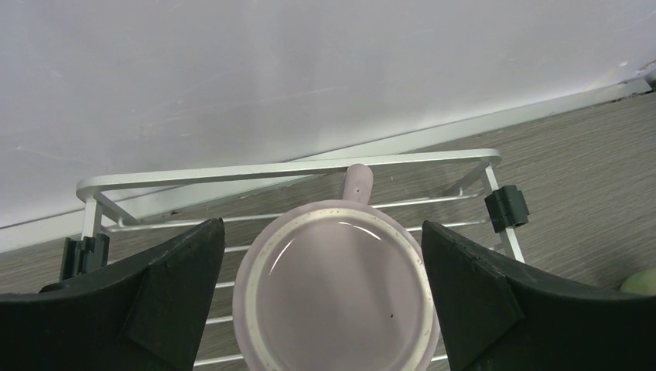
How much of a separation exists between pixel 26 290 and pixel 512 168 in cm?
45.6

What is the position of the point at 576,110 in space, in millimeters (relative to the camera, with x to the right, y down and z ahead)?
(310, -96, 412)

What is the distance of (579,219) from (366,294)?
0.310 metres

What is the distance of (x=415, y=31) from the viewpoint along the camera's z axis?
9.25 inches

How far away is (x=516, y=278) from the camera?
0.266ft

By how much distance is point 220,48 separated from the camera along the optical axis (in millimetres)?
194

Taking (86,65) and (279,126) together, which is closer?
(86,65)

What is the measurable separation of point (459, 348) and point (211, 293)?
9.4 centimetres

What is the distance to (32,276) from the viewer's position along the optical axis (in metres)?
0.257

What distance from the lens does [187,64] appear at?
0.197 meters

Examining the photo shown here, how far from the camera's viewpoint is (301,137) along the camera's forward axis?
0.312 m

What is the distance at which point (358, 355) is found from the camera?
151 millimetres

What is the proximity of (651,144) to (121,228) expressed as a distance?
583mm

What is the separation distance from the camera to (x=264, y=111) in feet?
0.854

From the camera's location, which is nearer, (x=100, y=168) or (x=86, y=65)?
(x=86, y=65)

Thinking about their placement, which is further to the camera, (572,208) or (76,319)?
(572,208)

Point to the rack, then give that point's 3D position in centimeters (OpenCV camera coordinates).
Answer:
[285,166], at (-2.8, -1.4, 22.1)

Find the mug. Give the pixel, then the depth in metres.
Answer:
(337, 297), 0.159 metres

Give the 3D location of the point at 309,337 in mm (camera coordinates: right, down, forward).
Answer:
(-8, 68, 150)
